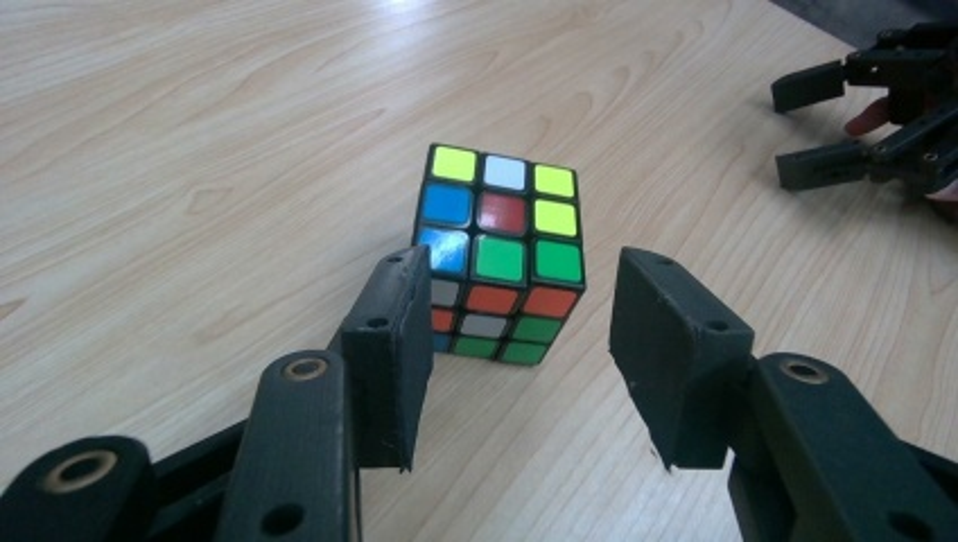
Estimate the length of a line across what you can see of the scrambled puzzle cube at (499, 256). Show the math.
Real size ≈ 7.6 cm
Edge pixels: (484, 358), (514, 159)
Apparent size = √((514 - 484)² + (358 - 159)²) = 201 px
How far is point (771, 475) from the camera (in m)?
0.068
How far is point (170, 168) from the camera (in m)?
0.221
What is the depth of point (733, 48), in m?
0.384
